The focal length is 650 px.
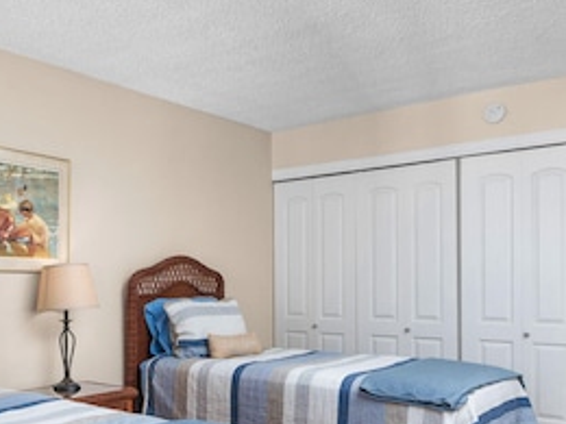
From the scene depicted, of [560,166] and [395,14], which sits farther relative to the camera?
[560,166]

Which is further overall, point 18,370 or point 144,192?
point 144,192

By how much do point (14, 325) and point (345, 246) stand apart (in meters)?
2.77

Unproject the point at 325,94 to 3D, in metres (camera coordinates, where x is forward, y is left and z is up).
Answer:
(4.75, -0.26, 0.80)

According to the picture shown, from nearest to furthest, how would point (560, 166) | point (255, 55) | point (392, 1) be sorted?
point (392, 1)
point (255, 55)
point (560, 166)

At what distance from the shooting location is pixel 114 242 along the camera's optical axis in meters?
4.15

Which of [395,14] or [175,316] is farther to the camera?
[175,316]

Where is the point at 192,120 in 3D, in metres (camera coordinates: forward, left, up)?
(4.93, 0.71, 0.68)

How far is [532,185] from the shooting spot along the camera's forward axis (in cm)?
472

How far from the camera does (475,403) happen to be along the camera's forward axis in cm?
318

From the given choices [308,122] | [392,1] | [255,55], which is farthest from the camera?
[308,122]

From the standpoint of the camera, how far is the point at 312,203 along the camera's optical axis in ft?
18.1

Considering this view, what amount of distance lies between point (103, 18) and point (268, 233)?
9.17ft

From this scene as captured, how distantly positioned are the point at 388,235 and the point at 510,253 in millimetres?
848

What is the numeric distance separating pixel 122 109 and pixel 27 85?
785mm

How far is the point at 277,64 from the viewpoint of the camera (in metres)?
4.07

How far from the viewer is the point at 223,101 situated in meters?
4.77

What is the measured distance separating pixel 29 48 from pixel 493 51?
264 centimetres

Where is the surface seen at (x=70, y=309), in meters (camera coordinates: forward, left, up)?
(3.57, 1.24, -0.57)

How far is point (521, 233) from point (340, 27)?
80.5 inches

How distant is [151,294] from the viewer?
4316 millimetres

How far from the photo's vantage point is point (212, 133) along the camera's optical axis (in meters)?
5.11

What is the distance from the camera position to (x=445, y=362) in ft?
12.9
